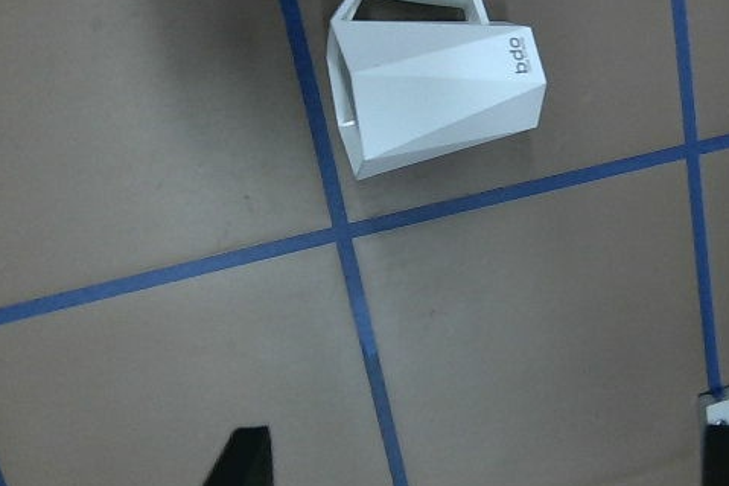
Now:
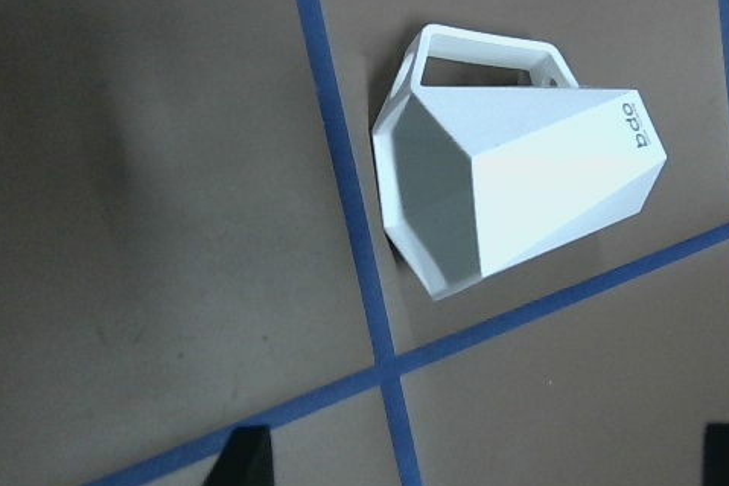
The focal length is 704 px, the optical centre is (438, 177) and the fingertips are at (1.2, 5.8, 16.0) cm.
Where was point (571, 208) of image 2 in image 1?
[445, 118]
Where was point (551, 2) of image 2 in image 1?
out of view
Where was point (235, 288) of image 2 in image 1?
[223, 159]
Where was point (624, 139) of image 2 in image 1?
[505, 66]
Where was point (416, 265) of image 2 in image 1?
[349, 154]
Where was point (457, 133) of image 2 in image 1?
[348, 55]
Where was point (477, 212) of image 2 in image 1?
[358, 115]
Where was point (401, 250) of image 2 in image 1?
[343, 143]
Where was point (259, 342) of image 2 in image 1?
[243, 198]
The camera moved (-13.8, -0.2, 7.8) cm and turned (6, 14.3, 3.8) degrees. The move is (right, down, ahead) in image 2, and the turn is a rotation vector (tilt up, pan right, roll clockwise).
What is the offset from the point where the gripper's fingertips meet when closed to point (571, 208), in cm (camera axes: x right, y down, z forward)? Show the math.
In image 1: (445, 118)
Lens distortion: small
Without the rotation = (445, 118) rotated by (-6, -14.3, -3.8) degrees = (265, 197)
Disparity in x = 265 − 571 = -306 px
Pixels from centre = 265 − 438 = -173 px
Depth = (focal length × move right − pixels from centre × move ahead) ÷ disparity = (704 × (-13.8) − (-173) × 7.8) ÷ (-306) = (-9715.2 − (-1349.4)) ÷ (-306) = -8365.8 ÷ (-306) = 27.3 cm
Right of the camera = (x − centre x) × depth ÷ focal length = (571 − 438) × 27.3 ÷ 704 = 5.2 cm
Down from the camera = (y − centre y) × depth ÷ focal length = (208 − 177) × 27.3 ÷ 704 = 1.2 cm
From the fingertips = (right, down, depth) − fingertips = (5.2, 1.2, 27.3) − (1.2, 5.8, 16.0) = (4.0, -4.6, 11.3) cm
Is that point where the fingertips would close? no
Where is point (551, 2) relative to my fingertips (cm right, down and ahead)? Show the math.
In image 1: out of view, so can't triangulate
Depth by eye ≈ 34.4 cm
Right of the camera = (x − centre x) × depth ÷ focal length = (551 − 438) × 34.4 ÷ 704 = 5.5 cm
Down from the camera = (y − centre y) × depth ÷ focal length = (2 − 177) × 34.4 ÷ 704 = -8.6 cm
From the fingertips = (right, down, depth) − fingertips = (5.5, -8.6, 34.4) − (1.2, 5.8, 16.0) = (4.3, -14.4, 18.4) cm
Is that point where the fingertips would close? no
